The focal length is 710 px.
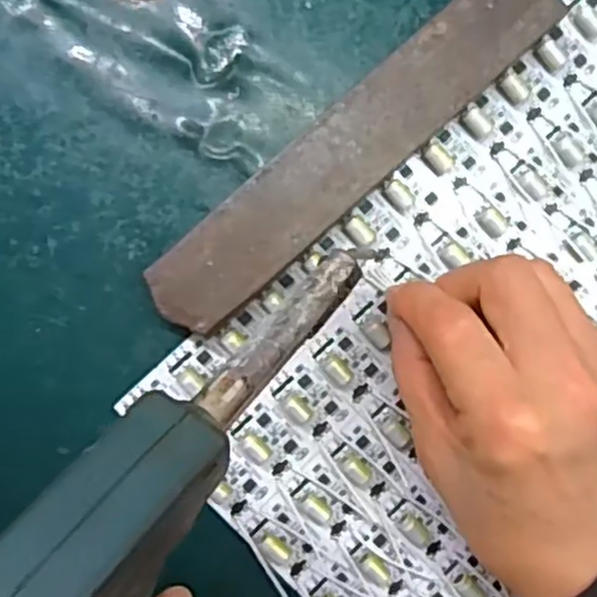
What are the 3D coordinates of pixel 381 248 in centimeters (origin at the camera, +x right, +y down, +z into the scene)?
(3.5, -2.1, 29.0)

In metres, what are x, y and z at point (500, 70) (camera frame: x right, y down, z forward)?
(0.082, -0.092, 0.278)

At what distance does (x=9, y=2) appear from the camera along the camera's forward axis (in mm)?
283

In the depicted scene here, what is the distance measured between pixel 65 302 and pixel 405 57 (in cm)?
16.3

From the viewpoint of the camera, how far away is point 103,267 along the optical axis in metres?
0.285

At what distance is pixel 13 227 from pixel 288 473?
0.470ft

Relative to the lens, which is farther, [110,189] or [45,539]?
[110,189]

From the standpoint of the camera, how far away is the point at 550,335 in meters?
0.221

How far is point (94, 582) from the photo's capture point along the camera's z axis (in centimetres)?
16.4

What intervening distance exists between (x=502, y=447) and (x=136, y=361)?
0.486ft

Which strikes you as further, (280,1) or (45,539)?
(280,1)

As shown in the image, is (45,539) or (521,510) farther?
(521,510)

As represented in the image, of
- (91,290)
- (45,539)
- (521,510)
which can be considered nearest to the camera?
(45,539)

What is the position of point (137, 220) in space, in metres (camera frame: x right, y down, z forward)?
(-0.062, -0.030, 0.287)

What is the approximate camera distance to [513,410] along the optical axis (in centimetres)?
20.5

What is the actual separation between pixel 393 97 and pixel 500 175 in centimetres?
5.8

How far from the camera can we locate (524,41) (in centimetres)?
27.9

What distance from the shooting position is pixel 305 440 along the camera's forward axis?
0.948 feet

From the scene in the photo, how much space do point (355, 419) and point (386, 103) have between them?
128 millimetres

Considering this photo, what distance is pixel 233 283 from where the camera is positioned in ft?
0.896

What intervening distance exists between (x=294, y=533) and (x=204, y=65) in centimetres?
19.1

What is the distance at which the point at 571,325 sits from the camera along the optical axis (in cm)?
22.8

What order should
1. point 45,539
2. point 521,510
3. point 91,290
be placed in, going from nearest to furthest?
point 45,539 → point 521,510 → point 91,290
